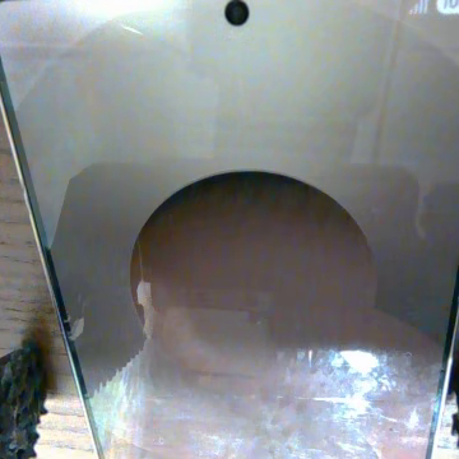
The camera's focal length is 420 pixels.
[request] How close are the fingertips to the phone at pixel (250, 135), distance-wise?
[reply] It measures 0.055 m.
